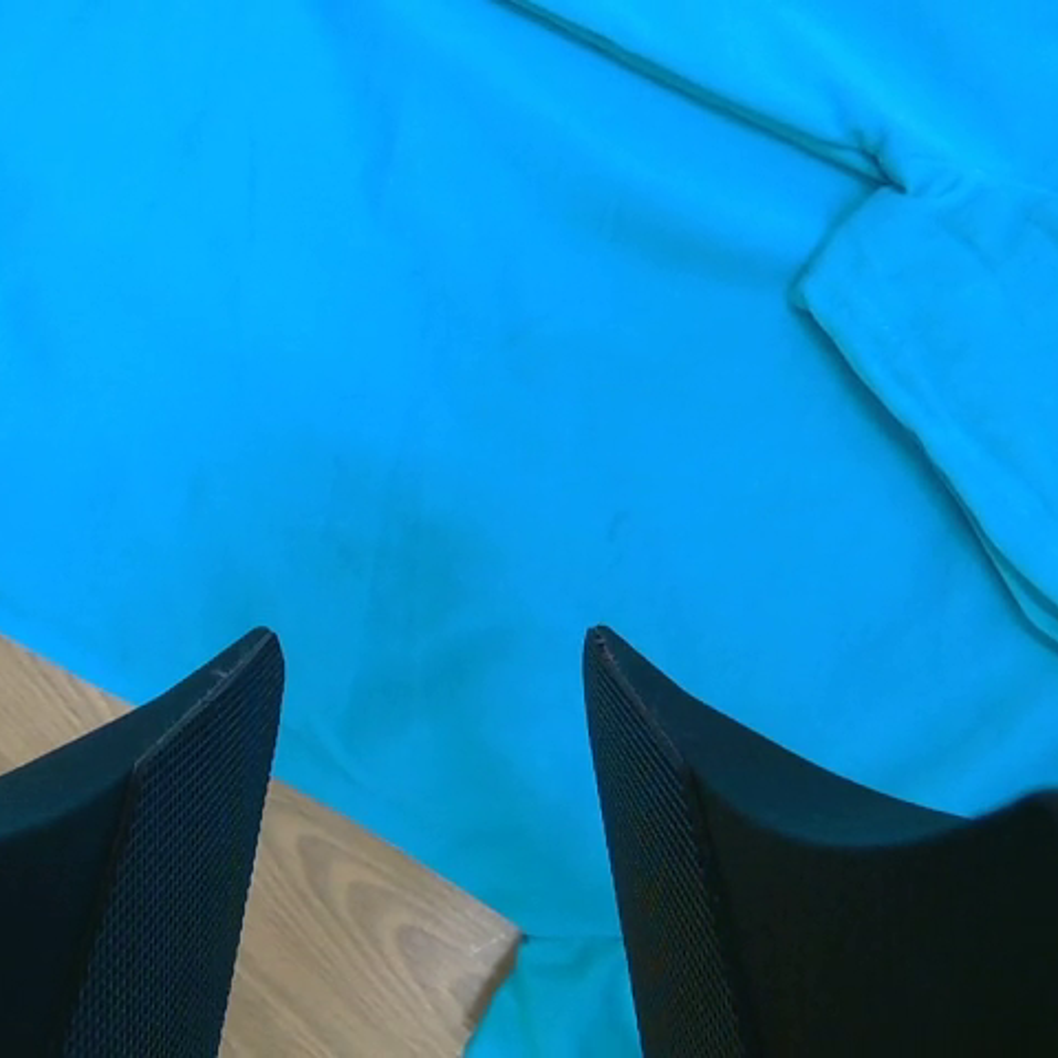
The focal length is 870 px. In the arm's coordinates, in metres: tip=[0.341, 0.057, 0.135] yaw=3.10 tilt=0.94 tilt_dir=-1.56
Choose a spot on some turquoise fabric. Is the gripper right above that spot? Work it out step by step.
Turquoise fabric: at (415, 336)
Spot straight below the gripper: (468, 623)
Error right in the picture ≈ -0.015 m
Error up in the picture ≈ 0.089 m
Picture right, in the arm's axes = (cos(yaw), sin(yaw)) = (cos(3.10), sin(3.10)) = (-0.999, 0.042)
Picture up, in the arm's axes = (-sin(yaw), cos(yaw)) = (-0.042, -0.999)
Move = error right × picture right + error up × picture up = -0.015 × (-0.999, 0.042) + 0.089 × (-0.042, -0.999) = (0.011, -0.090) m
Target = tip + move = (0.341, 0.057) + (0.011, -0.090) = (0.352, -0.033) m
Distance to move = √(0.011² + (-0.090)²) = 0.091 m
Lined up (within 0.02 m)? 0.091 ≥ 0.02, so no
